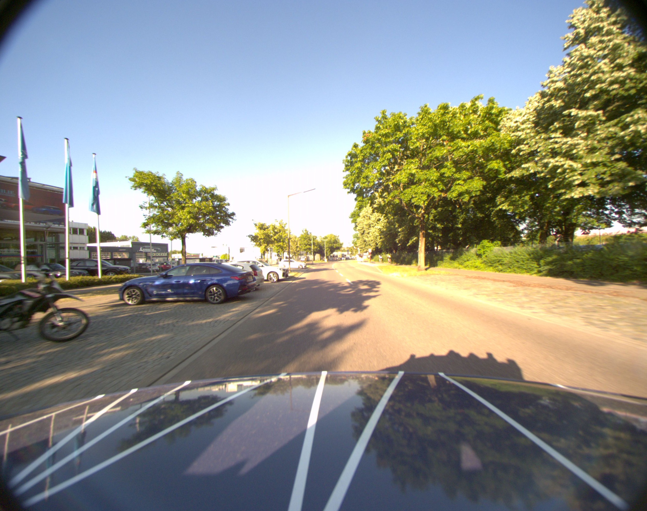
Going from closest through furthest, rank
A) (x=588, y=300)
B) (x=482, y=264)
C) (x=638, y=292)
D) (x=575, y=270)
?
1. (x=588, y=300)
2. (x=638, y=292)
3. (x=575, y=270)
4. (x=482, y=264)

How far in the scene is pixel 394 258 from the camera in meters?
40.8

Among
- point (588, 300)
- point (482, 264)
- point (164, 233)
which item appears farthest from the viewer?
point (482, 264)

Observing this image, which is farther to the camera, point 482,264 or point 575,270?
point 482,264

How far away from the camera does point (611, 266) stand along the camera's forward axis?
979 centimetres

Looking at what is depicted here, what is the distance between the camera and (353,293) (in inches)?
426

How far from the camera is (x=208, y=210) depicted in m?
15.6

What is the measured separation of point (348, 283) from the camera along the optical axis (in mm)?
14920

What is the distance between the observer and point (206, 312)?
728cm

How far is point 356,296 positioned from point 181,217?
13075 mm

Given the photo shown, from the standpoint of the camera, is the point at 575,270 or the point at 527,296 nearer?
the point at 527,296

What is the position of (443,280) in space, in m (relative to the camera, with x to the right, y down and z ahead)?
(7.98, 1.50, 15.28)

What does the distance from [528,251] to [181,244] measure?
80.7ft

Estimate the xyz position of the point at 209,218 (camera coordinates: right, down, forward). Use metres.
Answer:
(-8.27, -2.87, 16.36)

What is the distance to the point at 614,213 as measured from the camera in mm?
21889

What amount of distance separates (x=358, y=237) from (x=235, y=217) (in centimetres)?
4902

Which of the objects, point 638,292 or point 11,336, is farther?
point 638,292

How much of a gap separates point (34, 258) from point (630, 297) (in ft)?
137

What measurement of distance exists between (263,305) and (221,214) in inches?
481

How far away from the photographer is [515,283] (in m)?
12.1

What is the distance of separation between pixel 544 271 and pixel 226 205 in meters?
20.9

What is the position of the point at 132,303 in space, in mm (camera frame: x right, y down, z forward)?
(-6645, 1580, 7872)

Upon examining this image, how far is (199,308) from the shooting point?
7.97 m
